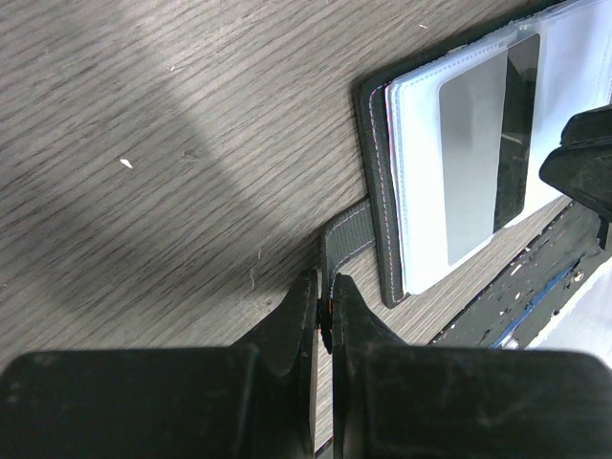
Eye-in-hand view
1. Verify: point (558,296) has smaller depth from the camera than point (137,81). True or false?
false
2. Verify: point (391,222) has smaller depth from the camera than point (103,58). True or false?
false
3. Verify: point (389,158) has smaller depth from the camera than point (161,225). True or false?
false
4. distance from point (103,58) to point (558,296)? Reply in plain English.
Around 0.330 m.
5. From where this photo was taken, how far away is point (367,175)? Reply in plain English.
0.144 m, roughly.
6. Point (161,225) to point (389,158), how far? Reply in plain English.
~0.075 m
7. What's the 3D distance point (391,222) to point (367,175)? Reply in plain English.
Close to 0.021 m.
